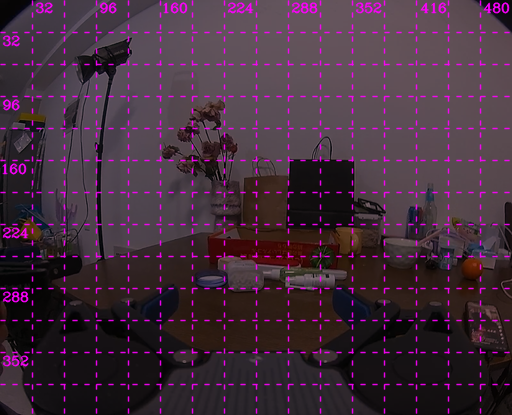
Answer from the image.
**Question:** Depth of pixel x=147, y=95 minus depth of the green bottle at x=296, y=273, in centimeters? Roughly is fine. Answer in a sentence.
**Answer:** Pixel x=147, y=95 is more remote from the camera than the green bottle at x=296, y=273 by 72 cm.

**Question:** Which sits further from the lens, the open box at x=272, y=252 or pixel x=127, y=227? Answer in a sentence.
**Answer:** When pixel x=127, y=227 and the open box at x=272, y=252 are compared by camera distance, the farther is pixel x=127, y=227.

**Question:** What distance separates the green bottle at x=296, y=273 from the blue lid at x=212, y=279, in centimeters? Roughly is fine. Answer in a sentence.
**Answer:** distance from the green bottle at x=296, y=273 to the blue lid at x=212, y=279 is roughly 17 cm

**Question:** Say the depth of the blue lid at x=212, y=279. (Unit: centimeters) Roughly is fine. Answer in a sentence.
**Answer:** The scene depth at the blue lid at x=212, y=279 is 47 cm.

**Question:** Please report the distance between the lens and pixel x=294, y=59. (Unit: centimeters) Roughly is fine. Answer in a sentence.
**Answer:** In camera coordinates, pixel x=294, y=59 has a depth of 89 cm.

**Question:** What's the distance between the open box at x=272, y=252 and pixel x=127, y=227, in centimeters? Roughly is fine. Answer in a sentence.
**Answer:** The distance from the open box at x=272, y=252 to pixel x=127, y=227 is 116 cm.

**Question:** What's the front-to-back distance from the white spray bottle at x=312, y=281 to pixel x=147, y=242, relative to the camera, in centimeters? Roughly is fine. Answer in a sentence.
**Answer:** Behind the white spray bottle at x=312, y=281, at a greater camera distance, sits pixel x=147, y=242, by 87 cm.

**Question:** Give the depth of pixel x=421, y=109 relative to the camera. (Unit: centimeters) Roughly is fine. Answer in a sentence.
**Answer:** The distance from the camera to pixel x=421, y=109 is 74 cm.

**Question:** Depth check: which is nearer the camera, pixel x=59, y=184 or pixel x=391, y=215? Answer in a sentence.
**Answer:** From the camera's viewpoint, the closer of pixel x=59, y=184 and pixel x=391, y=215 is pixel x=391, y=215.

